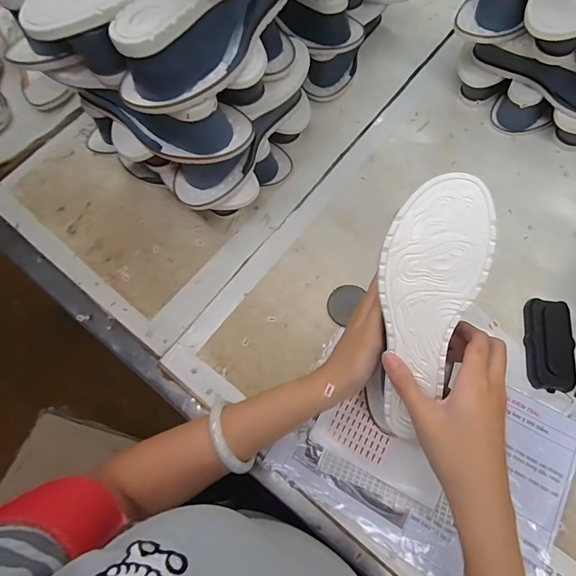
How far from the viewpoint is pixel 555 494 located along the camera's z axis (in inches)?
15.34

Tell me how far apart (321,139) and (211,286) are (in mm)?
288

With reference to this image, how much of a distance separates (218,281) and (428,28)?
594mm

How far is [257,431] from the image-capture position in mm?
390

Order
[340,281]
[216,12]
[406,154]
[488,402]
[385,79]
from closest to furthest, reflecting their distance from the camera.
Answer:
[488,402]
[216,12]
[340,281]
[406,154]
[385,79]

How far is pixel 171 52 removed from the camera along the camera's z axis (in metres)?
0.37

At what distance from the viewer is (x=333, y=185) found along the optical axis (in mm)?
588

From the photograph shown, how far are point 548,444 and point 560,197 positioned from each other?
0.34 m

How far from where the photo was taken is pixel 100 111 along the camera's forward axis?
0.51m

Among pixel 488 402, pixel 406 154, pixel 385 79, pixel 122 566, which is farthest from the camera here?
pixel 385 79

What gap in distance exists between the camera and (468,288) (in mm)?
318

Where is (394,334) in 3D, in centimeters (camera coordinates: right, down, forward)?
(9.6, 4.1, 34.1)

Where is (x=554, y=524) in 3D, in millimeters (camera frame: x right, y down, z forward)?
(273, 240, 380)

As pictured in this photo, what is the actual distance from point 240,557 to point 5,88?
84.3 centimetres

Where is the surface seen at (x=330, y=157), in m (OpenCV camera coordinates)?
(0.071, -0.205, 0.603)

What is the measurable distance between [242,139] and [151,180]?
0.800 feet

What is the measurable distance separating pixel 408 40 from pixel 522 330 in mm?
553

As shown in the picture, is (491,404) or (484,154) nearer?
(491,404)

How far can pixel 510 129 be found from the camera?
0.57 meters

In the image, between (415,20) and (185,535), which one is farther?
(415,20)

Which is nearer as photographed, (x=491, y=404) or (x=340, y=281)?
(x=491, y=404)

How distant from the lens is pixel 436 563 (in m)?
0.39

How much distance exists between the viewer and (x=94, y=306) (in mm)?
589
